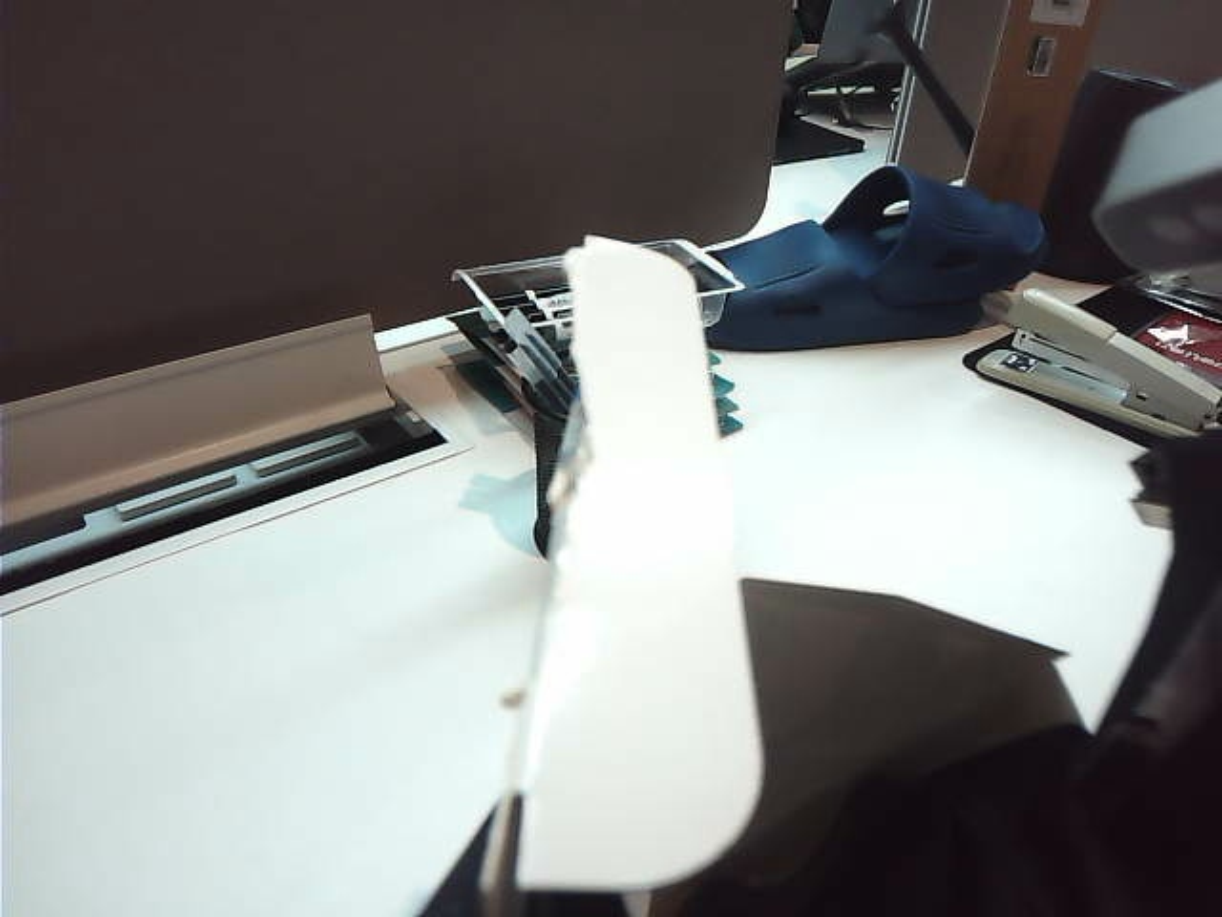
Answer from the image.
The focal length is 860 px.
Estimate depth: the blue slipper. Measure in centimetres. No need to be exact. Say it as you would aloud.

Sixty-six centimetres

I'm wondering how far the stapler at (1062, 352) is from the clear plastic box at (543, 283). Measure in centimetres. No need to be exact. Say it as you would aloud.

Thirty-eight centimetres

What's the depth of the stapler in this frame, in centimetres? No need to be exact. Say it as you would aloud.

Sixty-three centimetres

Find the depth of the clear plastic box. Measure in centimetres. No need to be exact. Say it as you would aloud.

Sixty centimetres

